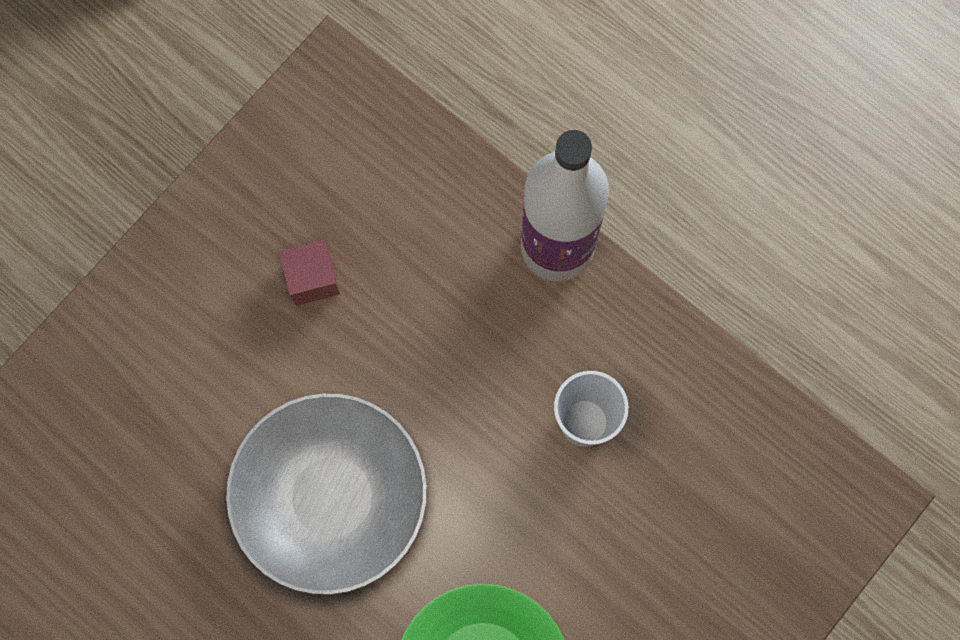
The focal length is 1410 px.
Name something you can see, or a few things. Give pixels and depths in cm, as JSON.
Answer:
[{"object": "block", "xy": [309, 272], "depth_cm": 140.5}, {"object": "bowl", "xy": [326, 493], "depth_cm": 139.9}]

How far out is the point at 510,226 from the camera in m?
1.46

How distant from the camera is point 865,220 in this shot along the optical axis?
220.5cm

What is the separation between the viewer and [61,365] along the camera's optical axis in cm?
143.4

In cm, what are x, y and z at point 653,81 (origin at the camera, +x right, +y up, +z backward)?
(27.8, 38.1, -225.9)

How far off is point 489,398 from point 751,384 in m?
0.26

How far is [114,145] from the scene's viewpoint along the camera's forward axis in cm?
224.4

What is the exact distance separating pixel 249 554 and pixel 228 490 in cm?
6.5

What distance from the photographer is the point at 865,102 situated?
2.25 metres

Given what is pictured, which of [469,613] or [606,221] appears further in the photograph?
[606,221]

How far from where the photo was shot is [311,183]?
1.47 m

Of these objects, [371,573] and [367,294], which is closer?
[371,573]

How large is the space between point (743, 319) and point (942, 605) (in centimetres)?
51.1

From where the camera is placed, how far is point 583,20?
89.89 inches

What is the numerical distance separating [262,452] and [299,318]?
146mm

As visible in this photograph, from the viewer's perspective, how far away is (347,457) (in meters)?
1.41

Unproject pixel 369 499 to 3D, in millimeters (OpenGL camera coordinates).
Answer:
(-109, -178, -1397)

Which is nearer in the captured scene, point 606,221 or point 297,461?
point 297,461
